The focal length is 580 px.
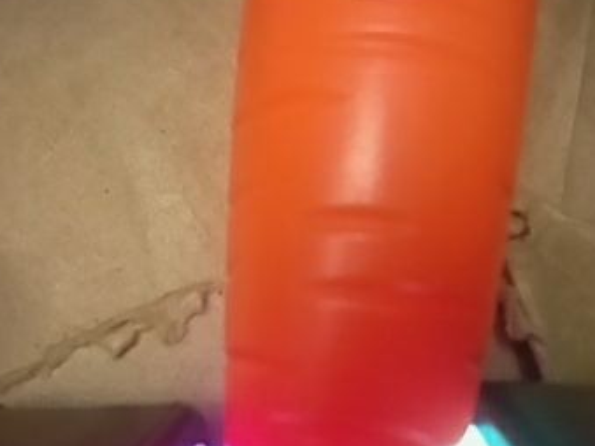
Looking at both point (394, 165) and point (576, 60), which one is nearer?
point (394, 165)

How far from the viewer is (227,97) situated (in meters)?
0.075

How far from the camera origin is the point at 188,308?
0.070 metres

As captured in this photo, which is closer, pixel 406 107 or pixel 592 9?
pixel 406 107

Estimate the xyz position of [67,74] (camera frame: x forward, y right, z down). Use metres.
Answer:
(0.074, -0.029, -0.019)

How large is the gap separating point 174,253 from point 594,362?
0.055 m

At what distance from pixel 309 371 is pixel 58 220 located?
0.119 feet

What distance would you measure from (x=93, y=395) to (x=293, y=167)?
36 millimetres

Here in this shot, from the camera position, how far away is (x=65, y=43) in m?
0.075

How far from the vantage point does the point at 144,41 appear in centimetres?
7.5

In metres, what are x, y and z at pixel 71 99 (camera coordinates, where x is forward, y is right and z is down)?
(0.073, -0.029, -0.016)

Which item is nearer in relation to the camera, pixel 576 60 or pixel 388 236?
pixel 388 236

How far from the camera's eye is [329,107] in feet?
0.186

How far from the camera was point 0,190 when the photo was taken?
0.231 ft

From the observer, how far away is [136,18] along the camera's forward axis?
0.076 meters

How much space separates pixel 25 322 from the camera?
0.223 ft

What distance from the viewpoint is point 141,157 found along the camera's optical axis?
0.072 m

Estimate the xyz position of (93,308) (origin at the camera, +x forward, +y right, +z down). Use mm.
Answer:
(69, -24, 10)

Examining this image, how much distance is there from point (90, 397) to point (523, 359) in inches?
2.11

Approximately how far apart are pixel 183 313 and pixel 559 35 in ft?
0.208

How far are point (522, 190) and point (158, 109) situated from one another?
0.159 ft
